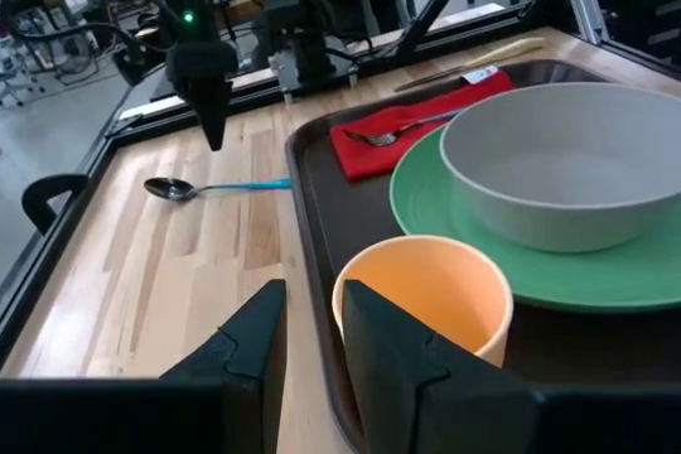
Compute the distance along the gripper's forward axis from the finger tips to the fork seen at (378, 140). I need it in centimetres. Looks like 39.8 cm.
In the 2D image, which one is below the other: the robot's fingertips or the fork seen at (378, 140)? In the 2D image, the robot's fingertips are below the fork seen at (378, 140).
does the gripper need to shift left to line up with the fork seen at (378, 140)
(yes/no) No.
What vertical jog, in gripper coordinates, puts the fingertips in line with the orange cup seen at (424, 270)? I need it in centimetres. It's 5.0 cm down in the gripper's frame.
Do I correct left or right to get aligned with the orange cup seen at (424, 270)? Right, I think.
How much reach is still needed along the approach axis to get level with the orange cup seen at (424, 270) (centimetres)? About 12.6 cm, forward only.
